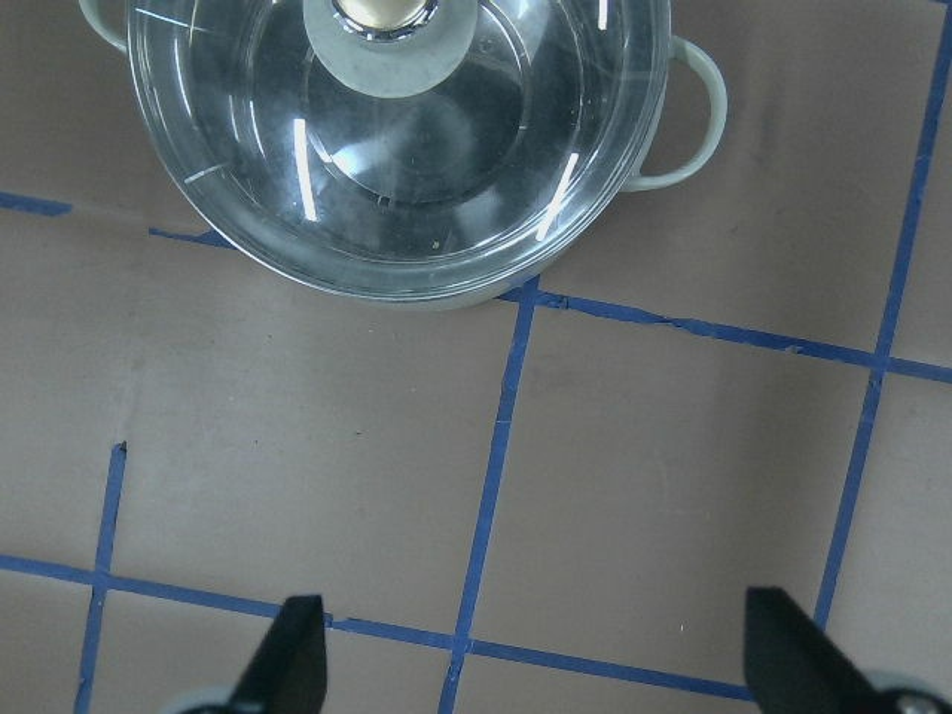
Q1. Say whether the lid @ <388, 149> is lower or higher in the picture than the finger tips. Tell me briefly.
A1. The lid @ <388, 149> is higher in the picture.

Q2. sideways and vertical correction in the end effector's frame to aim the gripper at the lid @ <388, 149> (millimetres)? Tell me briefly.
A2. Shift 66mm left and 152mm up.

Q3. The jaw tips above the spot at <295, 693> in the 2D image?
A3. Yes.

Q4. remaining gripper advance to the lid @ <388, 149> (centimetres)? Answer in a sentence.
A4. The approach-axis offset between the TCP and the lid @ <388, 149> is 26.7cm.

